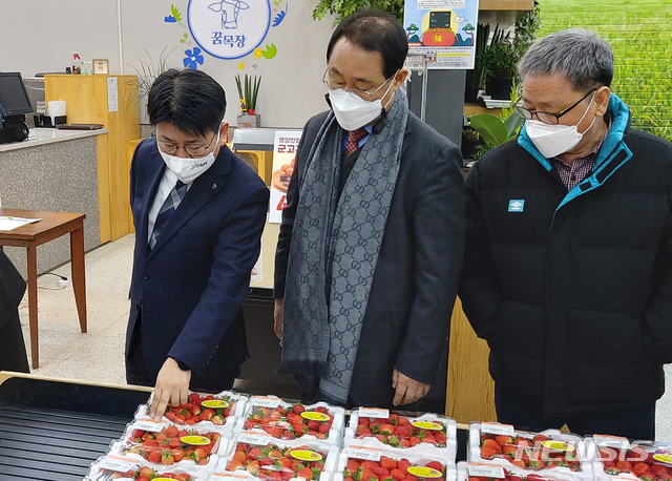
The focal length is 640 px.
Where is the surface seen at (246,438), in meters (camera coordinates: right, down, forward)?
(-0.18, 0.40, 1.31)

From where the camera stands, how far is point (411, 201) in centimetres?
155

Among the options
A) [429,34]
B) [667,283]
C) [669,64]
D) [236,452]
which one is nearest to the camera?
[236,452]

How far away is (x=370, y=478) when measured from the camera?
1209mm

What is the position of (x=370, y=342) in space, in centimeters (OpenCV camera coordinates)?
(8, 25, 160)

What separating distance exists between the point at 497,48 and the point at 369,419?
2.85m

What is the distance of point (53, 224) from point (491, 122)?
2487 millimetres

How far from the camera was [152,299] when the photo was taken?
1618 mm

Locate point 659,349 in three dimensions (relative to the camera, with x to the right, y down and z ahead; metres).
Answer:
(0.77, 0.26, 1.52)

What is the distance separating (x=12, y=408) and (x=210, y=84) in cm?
92

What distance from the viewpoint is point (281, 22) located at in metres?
6.38

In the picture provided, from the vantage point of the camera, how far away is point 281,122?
6.64 m

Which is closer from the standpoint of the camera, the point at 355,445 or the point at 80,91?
the point at 355,445

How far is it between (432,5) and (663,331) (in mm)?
1834

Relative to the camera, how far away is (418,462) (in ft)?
4.16

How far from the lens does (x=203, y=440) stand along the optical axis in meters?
1.31

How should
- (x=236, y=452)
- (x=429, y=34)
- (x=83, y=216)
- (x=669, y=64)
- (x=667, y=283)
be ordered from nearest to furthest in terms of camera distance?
1. (x=236, y=452)
2. (x=667, y=283)
3. (x=429, y=34)
4. (x=83, y=216)
5. (x=669, y=64)

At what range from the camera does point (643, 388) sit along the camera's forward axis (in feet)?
5.16

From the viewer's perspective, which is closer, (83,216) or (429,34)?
(429,34)

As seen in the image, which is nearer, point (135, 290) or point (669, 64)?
point (135, 290)

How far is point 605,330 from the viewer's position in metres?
1.54

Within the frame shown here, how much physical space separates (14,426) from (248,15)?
557 centimetres

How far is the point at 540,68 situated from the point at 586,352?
2.24 ft
